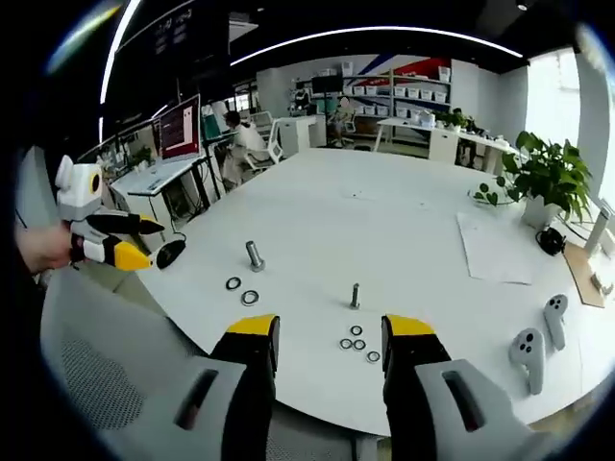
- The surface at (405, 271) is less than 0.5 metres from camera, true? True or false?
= true
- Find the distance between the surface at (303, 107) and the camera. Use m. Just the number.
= 4.7
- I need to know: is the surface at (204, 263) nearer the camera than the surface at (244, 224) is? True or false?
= true
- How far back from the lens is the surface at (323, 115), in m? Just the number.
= 4.0
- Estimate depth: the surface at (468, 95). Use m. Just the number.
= 3.3
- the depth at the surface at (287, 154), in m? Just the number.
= 3.9
